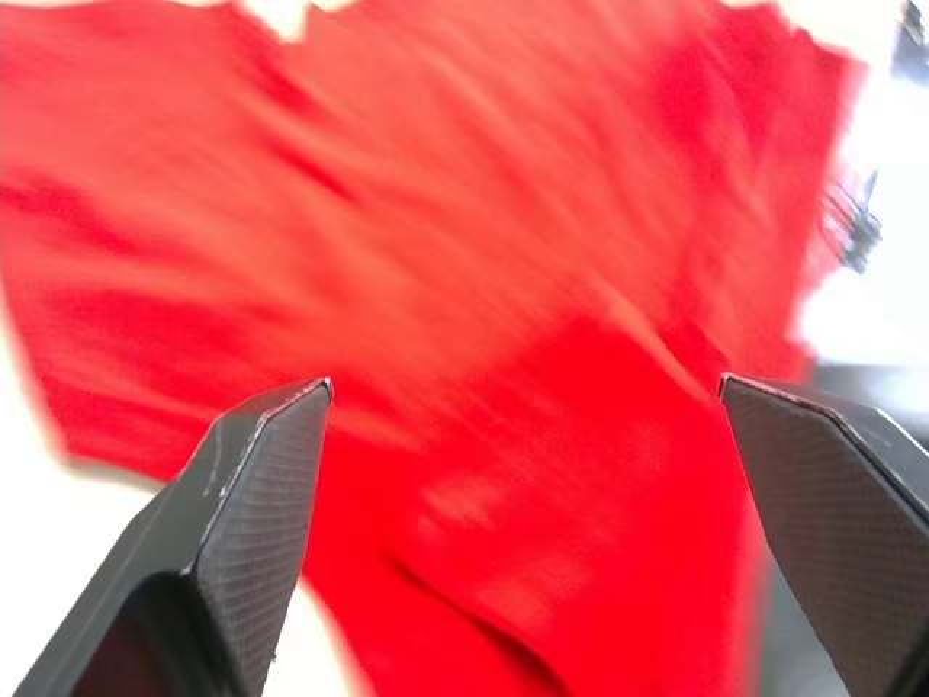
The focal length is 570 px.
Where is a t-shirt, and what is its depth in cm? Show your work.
Location: (508, 289)
Edge pixels: (22, 348), (800, 348)
Size in pixels = 800 - 22 = 778 px
Actual size: about 27.1 cm
Distance from the camera = focal length * actual size / size in pixels = 570 * 27.1 / 778 = 19.9 cm
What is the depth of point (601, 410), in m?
0.19
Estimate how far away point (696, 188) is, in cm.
26.0
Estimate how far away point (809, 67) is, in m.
0.32
